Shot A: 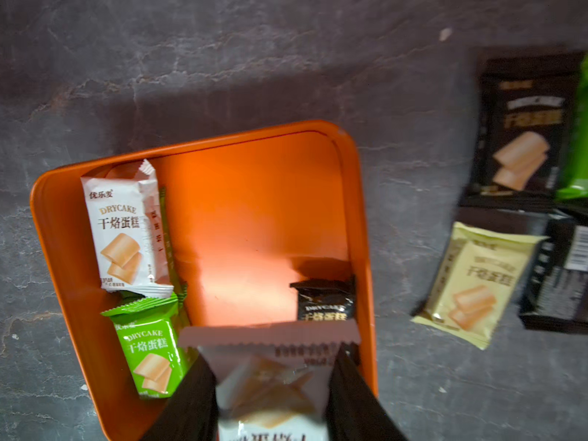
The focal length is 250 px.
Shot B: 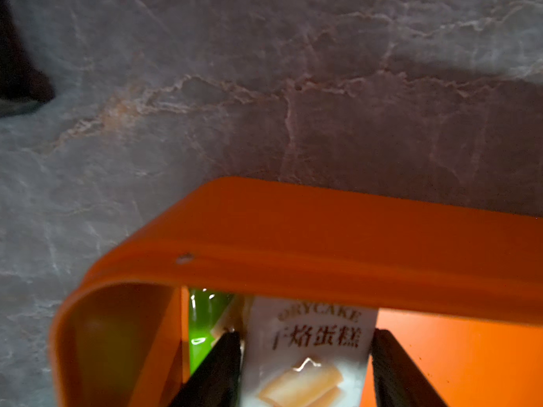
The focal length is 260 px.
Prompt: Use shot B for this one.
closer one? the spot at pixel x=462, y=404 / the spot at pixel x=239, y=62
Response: The spot at pixel x=239, y=62

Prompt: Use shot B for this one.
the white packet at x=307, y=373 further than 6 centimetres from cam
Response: Yes

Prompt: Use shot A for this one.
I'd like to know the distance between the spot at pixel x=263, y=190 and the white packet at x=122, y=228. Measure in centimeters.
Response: 9.9 centimetres

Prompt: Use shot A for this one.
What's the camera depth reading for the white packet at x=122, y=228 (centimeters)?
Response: 15.6 centimetres

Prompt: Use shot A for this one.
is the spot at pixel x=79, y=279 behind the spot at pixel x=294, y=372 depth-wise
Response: Yes

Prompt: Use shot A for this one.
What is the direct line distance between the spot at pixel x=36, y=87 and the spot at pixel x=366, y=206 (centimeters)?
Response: 26.1 centimetres

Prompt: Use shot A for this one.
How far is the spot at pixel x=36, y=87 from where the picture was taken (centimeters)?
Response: 16.6 centimetres

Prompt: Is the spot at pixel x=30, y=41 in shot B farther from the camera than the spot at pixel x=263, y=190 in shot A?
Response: No

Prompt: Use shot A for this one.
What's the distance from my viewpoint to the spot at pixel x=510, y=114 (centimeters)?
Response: 15.9 centimetres

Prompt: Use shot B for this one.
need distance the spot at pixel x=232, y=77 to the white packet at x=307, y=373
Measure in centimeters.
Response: 9.3 centimetres

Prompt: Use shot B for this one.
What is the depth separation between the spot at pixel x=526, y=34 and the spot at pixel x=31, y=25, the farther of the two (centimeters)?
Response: 2.5 centimetres

